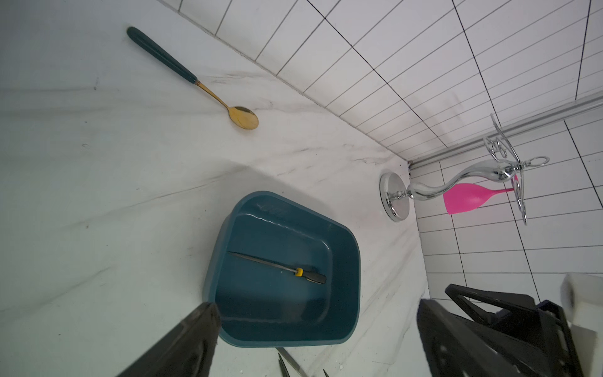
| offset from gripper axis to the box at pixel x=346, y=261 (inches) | right: 2.6 and down: 7.9 |
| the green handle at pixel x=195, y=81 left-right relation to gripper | left |
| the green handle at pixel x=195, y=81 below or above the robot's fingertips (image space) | above |
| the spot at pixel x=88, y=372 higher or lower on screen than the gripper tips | lower |
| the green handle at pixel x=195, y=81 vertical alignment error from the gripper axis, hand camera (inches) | up: 3.2 |
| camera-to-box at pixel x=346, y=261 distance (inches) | 15.5 |
